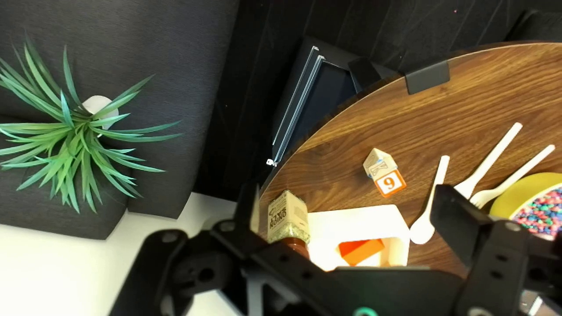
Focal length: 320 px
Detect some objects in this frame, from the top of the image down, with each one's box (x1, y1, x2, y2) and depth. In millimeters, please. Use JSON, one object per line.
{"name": "green potted plant", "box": [0, 37, 180, 212], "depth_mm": 902}
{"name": "wooden number block", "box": [375, 169, 406, 198], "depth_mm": 402}
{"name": "yellow bowl", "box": [490, 172, 562, 219], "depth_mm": 426}
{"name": "spice jar", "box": [267, 190, 310, 258], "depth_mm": 408}
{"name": "white plastic tray", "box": [308, 205, 410, 271], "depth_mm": 442}
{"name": "orange block", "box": [339, 239, 385, 266], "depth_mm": 474}

